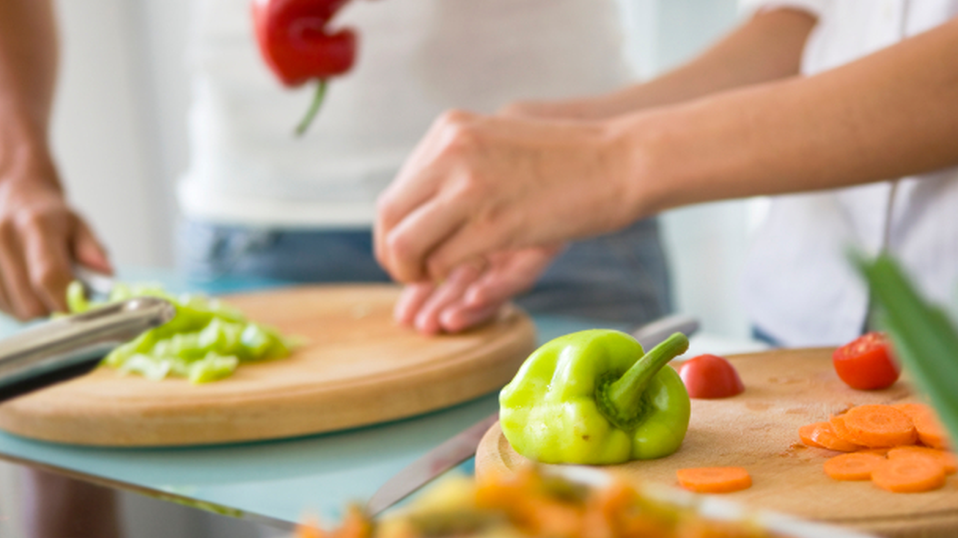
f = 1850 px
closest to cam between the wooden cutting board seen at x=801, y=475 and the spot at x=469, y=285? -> the wooden cutting board seen at x=801, y=475
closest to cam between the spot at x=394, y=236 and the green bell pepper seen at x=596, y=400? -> the green bell pepper seen at x=596, y=400
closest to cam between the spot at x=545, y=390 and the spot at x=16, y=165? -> the spot at x=545, y=390
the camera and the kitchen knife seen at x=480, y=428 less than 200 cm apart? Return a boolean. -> true
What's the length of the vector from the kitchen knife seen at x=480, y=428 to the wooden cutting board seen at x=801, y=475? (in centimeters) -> 19.1 cm
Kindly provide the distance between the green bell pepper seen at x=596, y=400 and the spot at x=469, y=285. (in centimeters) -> 29.9 cm
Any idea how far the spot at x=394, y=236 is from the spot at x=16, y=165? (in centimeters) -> 49.5 cm
